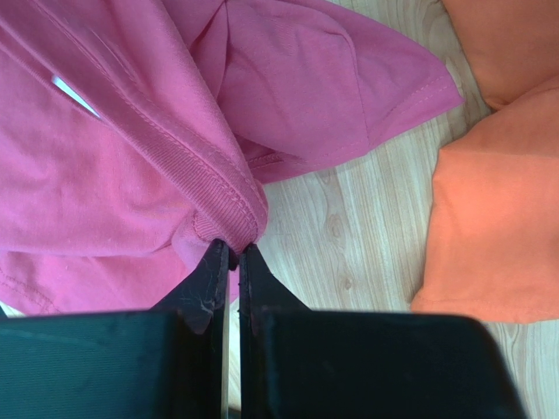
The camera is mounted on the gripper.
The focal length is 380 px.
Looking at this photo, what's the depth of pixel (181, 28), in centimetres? 20.2 centimetres
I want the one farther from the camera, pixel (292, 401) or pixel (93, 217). pixel (93, 217)
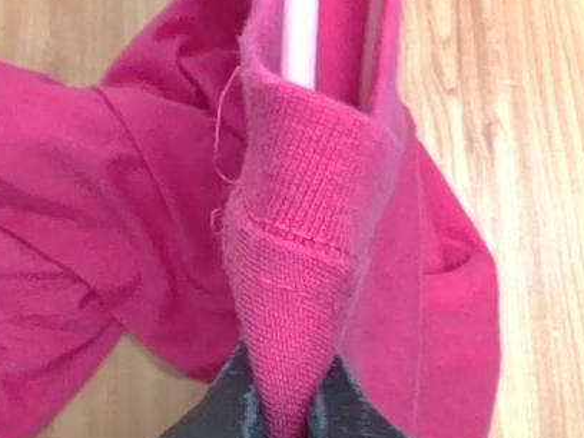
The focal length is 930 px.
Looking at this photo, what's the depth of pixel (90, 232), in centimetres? 38.2 centimetres
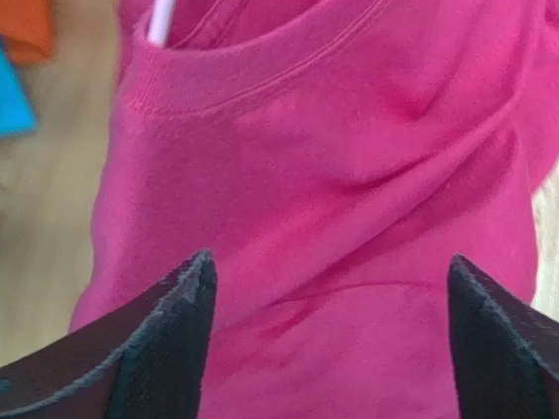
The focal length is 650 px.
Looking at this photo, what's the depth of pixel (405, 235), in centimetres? 26.4 centimetres
